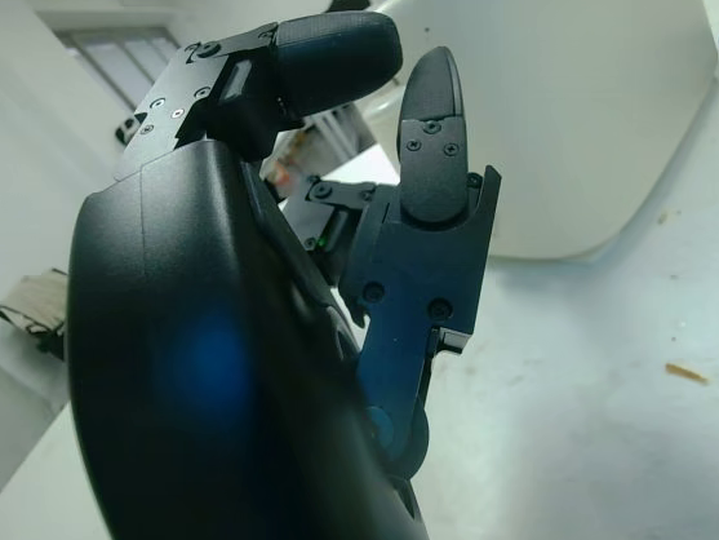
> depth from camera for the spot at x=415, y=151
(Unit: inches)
3.5
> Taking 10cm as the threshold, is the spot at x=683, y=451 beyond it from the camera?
Yes.
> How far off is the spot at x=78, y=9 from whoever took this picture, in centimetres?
304.5
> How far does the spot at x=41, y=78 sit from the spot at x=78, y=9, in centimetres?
97.2
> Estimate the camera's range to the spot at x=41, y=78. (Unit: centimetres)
257.8
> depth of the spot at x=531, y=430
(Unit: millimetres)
172
